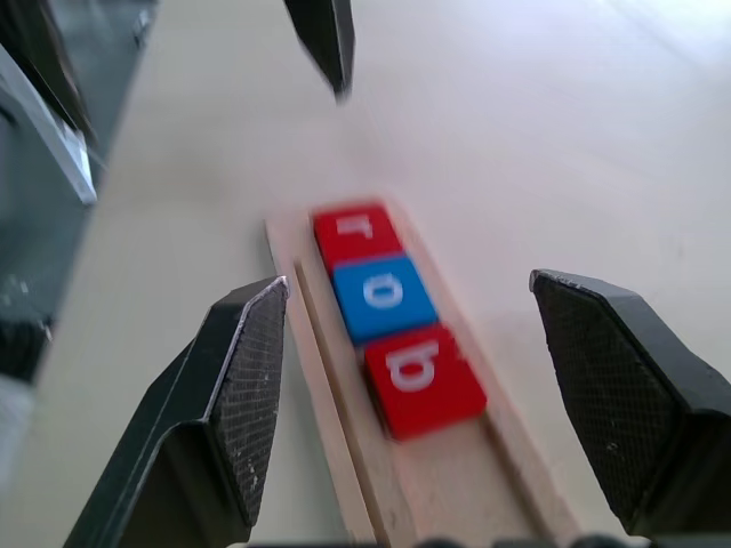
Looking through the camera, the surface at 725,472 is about 5.7 cm away.
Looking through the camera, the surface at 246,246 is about 19.3 cm away.
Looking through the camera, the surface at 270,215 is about 20.7 cm away.
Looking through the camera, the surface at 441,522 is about 12.4 cm away.
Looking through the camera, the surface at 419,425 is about 13.4 cm away.
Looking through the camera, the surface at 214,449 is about 5.9 cm away.
